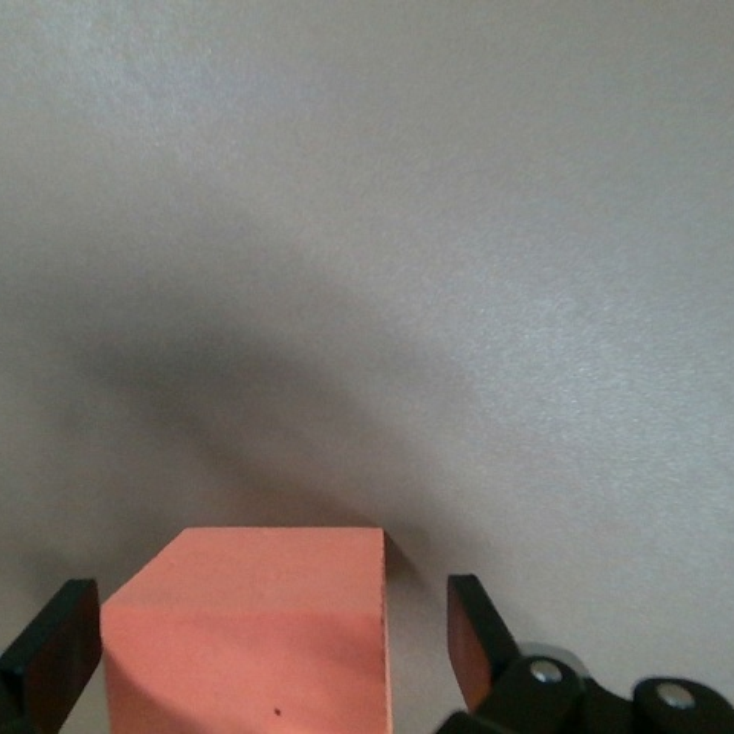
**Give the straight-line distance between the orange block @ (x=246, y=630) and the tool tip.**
4.6 centimeters away.

